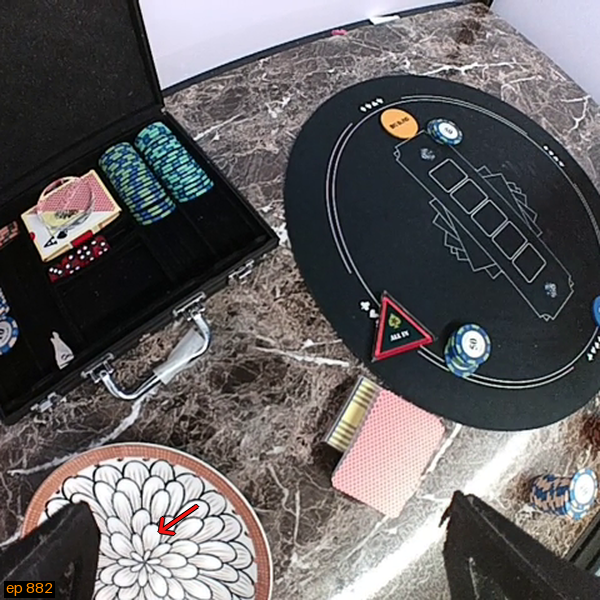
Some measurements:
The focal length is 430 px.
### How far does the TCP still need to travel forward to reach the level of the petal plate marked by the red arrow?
About 5.7 inches

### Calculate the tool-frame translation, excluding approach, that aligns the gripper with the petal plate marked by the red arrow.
Left by 3.4 inches, then down by 8.3 inches

